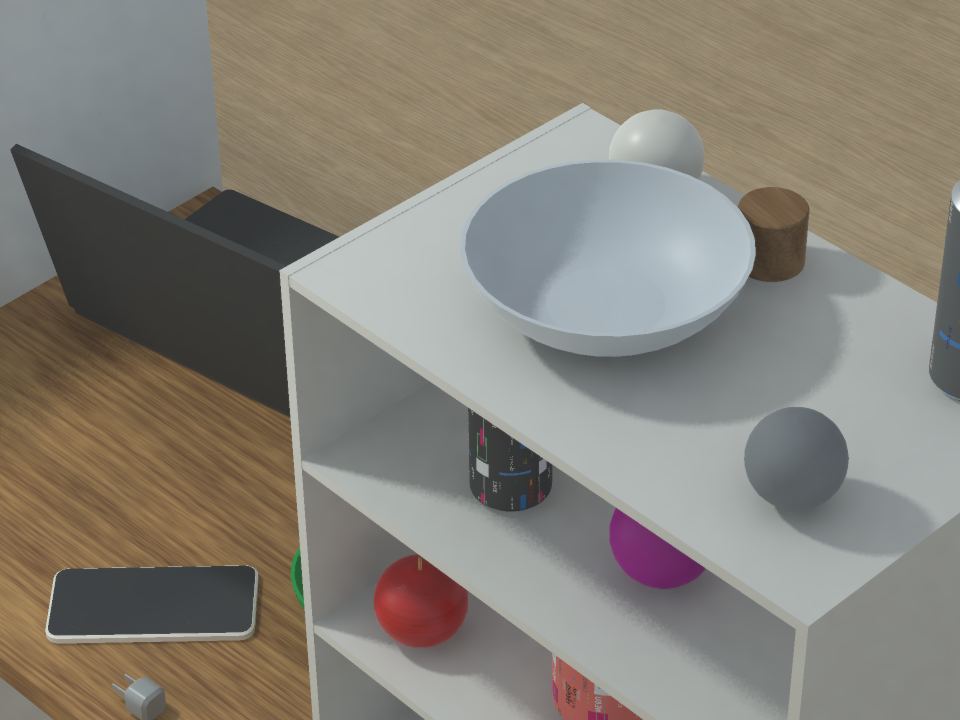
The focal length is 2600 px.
Q: what's the real distance the charger at (143, 697) to the cylinder at (777, 232)
I need it in feet. Return JSON.
A: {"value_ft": 2.1}
Q: Need to know the nearer one: the spot at (950, 145) or the bowl at (607, 255). Return JSON.
A: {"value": "bowl at (607, 255)"}
Q: The ball at (796, 458) or the charger at (143, 697), farther from camera? Return JSON.
A: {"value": "charger"}
Q: Looking at this photo, what's the depth of the cylinder at (777, 232)? I need it in feet. Return JSON.
A: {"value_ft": 5.1}
Q: Has the spot at (760, 379) got more than 10 ft of space between it and the camera? Return JSON.
A: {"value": false}
Q: Depth of the spot at (768, 409) from the viewer? I need it in feet. Return JSON.
A: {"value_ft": 4.9}
Q: The spot at (231, 621) or the spot at (916, 14), which one's closer? Return JSON.
A: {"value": "spot at (231, 621)"}
